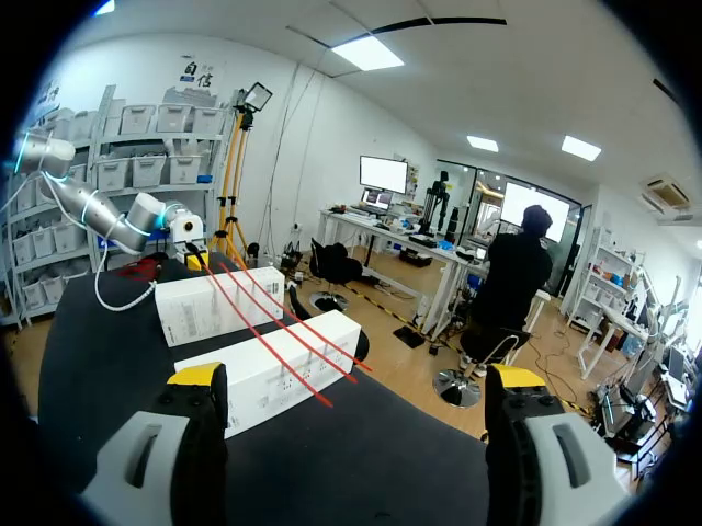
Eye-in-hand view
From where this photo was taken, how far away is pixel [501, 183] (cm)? 462.0
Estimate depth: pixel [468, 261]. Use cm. 160.1
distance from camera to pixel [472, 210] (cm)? 517.1
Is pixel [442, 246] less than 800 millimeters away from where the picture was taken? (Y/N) N
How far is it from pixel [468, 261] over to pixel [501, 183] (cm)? 455.6
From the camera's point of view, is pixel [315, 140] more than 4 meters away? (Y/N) N
